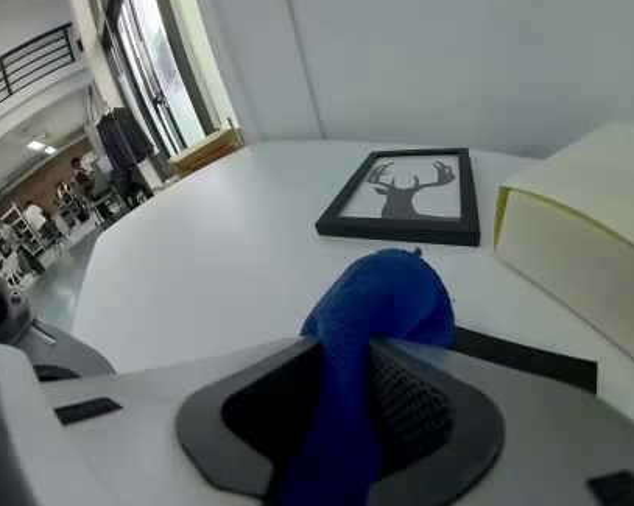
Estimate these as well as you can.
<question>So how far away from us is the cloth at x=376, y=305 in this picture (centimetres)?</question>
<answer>11.0 cm</answer>
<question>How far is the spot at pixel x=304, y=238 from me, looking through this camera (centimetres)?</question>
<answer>24.7 cm</answer>
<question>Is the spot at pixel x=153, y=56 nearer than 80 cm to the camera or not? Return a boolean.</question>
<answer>false</answer>
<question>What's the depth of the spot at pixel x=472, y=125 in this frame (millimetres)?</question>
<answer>341 mm</answer>
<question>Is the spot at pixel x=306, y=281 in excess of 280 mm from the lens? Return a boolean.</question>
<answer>false</answer>
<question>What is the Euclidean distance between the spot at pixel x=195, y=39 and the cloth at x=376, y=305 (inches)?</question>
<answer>74.2 in</answer>
